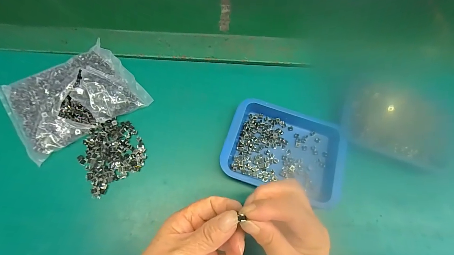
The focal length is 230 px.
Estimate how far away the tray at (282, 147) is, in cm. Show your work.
Edge pixels: (227, 133), (344, 172)
Actual span ≈ 16.9 cm
Apparent span = √((344 − 227)² + (172 − 133)²) = 123 px
Depth = focal length × actual span ÷ apparent span = 230 × 16.9 ÷ 123 = 31.6 cm
